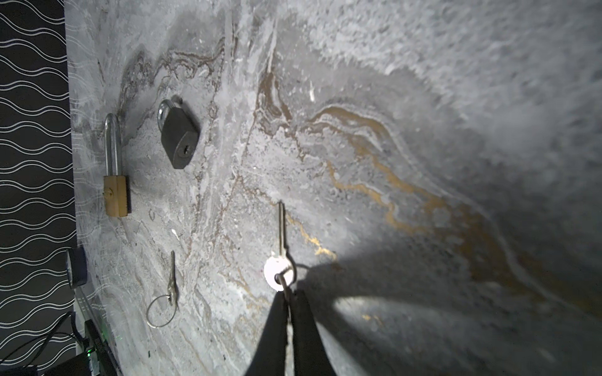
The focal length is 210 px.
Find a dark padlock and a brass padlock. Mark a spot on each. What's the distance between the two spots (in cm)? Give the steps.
Dark padlock: pixel (176, 127), depth: about 14.5 cm
Brass padlock: pixel (116, 185), depth: about 23.8 cm
Offset in the image plane: about 12.5 cm
Depth offset = 23.8 - 14.5 = 9.3 cm
Straight-line distance = sqrt(offset in the image plane^2 + depth offset^2) = sqrt(12.5^2 + 9.3^2) = 15.6 cm
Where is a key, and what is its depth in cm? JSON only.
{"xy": [279, 264], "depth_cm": 10.7}
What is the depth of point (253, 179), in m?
0.117
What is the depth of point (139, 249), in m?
0.237
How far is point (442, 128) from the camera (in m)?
0.064
